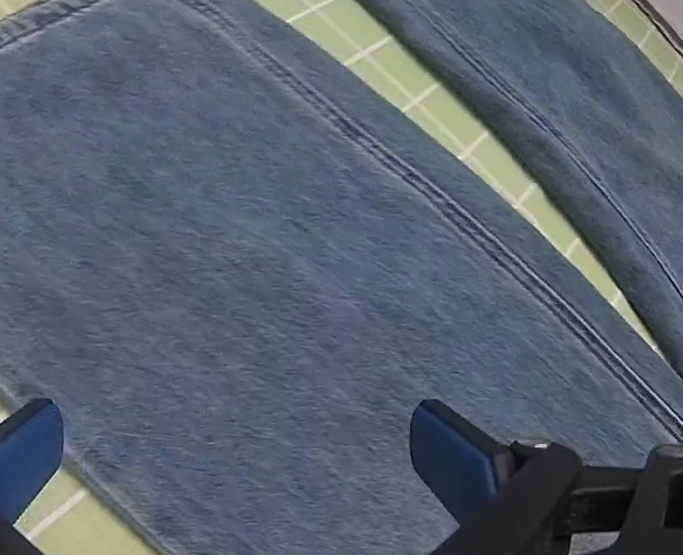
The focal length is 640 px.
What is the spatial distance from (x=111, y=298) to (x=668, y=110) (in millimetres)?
408

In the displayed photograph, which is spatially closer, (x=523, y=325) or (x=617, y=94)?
(x=523, y=325)

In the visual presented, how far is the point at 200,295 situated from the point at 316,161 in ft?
0.273

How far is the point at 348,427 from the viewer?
232mm

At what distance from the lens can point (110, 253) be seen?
0.736 ft

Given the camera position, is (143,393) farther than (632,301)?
No

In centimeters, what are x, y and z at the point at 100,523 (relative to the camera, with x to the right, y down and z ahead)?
(-7.6, 8.1, 18.8)

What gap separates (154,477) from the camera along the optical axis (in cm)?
19.9

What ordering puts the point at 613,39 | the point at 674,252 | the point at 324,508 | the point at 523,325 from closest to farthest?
the point at 324,508, the point at 523,325, the point at 674,252, the point at 613,39

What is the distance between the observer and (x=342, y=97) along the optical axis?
30.0cm

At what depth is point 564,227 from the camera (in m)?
0.328

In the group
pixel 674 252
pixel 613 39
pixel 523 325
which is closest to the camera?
pixel 523 325

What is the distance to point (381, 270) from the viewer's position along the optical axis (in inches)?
10.40

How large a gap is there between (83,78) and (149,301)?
0.345ft

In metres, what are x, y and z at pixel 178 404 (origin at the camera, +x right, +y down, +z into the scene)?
(-0.055, 0.044, 0.212)

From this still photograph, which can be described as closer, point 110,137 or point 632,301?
point 110,137

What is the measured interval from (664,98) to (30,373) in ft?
1.471

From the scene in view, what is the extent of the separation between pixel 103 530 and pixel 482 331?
16.9 cm

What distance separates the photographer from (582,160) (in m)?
0.344

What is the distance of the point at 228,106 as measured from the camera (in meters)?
0.272

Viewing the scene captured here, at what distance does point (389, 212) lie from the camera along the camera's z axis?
278mm

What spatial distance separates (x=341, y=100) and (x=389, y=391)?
5.47 inches

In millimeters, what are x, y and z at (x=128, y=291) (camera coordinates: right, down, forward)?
(-76, 5, 221)
